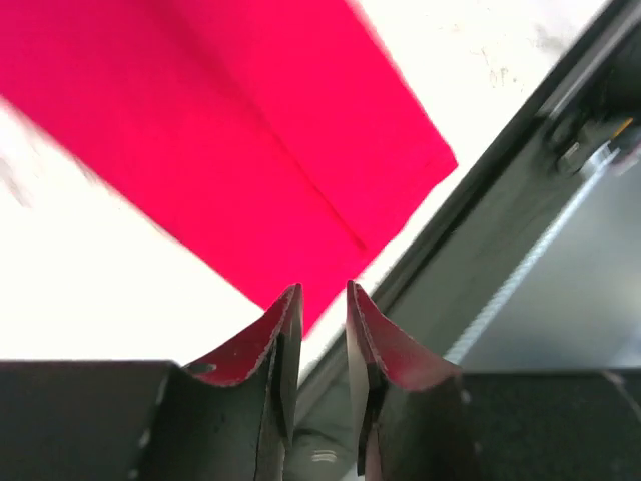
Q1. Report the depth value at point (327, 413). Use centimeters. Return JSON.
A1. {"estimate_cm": 41.6}

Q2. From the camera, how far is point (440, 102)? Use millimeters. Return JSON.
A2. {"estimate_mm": 372}

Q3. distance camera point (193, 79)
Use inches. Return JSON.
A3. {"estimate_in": 10.7}

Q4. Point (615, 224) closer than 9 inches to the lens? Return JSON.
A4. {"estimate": false}

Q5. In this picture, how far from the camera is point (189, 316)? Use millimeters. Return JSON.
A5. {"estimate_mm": 324}

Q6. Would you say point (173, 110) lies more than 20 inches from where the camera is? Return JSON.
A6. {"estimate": false}

